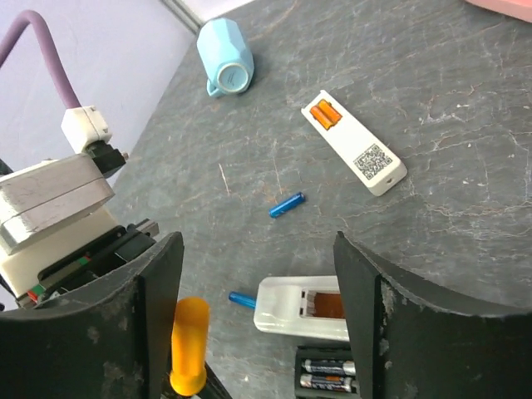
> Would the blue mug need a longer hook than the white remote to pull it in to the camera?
yes
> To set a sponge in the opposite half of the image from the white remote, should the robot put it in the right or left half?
left
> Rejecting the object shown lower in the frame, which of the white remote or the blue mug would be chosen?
the blue mug
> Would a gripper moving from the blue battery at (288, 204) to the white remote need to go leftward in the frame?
no
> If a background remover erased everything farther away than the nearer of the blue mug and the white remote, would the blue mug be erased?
yes
